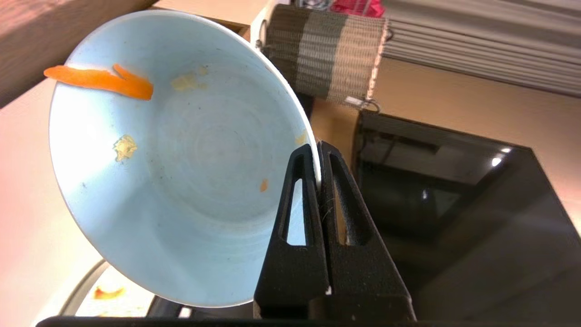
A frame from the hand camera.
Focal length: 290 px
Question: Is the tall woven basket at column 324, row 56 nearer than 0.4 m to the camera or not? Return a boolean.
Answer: False

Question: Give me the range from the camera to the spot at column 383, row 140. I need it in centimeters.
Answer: 101.1 cm.

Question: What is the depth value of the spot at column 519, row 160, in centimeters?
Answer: 101.5 cm.

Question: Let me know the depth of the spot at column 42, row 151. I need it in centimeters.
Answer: 47.0 cm.

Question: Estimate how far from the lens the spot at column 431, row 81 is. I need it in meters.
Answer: 1.393 m.

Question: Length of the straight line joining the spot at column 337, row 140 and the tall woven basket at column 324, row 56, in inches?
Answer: 11.5 in.

